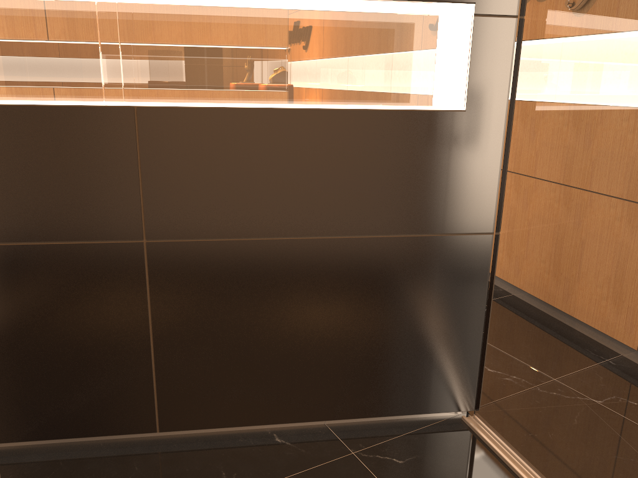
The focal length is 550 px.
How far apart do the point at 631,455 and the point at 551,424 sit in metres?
0.36

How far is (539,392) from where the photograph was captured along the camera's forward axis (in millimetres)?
2183

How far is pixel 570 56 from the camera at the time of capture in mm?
1911

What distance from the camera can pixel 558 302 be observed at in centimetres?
205

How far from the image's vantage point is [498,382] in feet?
7.99

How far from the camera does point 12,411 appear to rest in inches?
90.7

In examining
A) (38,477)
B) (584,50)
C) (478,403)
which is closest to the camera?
(584,50)

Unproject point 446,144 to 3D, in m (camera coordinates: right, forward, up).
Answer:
(0.52, 2.25, 0.39)

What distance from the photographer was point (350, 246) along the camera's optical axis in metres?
2.32

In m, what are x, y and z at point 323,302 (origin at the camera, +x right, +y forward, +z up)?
(0.02, 2.37, -0.27)

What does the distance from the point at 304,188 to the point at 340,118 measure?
1.02 feet

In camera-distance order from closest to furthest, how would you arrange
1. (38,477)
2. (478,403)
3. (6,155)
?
(6,155), (38,477), (478,403)

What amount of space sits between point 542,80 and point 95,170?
1.70m

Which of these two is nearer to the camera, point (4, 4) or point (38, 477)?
point (4, 4)

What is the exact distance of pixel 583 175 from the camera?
1894 millimetres

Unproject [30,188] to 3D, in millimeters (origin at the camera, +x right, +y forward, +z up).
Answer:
(-1081, 2069, 188)

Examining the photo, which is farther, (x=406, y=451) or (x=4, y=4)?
(x=406, y=451)

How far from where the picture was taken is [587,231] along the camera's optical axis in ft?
6.22

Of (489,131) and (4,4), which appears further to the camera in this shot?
(489,131)

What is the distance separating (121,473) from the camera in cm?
225

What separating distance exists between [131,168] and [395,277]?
3.83 ft

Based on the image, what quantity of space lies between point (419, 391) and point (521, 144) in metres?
1.19

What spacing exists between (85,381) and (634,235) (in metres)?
2.14
